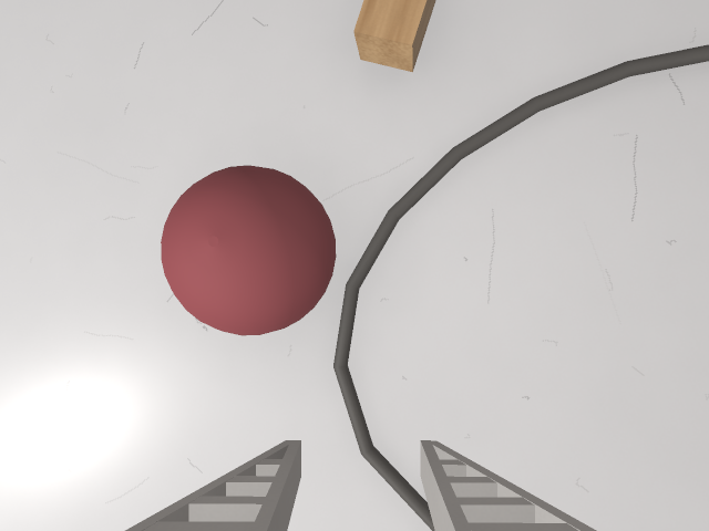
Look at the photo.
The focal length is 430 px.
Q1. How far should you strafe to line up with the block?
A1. 0.011 m right

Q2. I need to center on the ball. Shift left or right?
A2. left

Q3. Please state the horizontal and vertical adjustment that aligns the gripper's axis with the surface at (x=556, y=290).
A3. 0.072 m right / 0.050 m up

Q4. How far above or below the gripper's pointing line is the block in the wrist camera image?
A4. 0.143 m up

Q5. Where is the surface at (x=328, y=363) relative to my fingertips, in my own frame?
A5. 0.013 m left / 0.021 m up / 0.037 m forward

